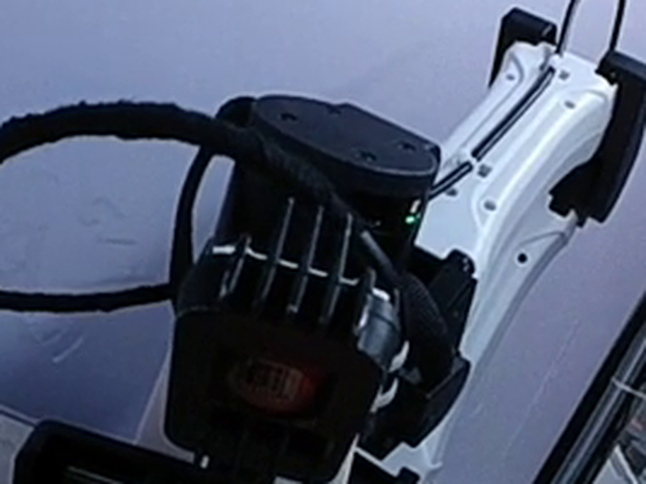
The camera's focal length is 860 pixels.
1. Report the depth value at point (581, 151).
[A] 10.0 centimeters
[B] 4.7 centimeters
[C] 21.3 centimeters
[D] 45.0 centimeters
[D]
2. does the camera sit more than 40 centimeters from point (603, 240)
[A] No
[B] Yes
[B]
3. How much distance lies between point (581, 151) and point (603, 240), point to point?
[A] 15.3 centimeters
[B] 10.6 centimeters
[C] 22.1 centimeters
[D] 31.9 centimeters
[D]
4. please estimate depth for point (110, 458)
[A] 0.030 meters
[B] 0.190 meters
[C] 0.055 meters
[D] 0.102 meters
[B]
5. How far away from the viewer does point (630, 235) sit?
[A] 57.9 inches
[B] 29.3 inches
[B]
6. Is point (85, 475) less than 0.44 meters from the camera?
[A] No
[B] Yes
[B]
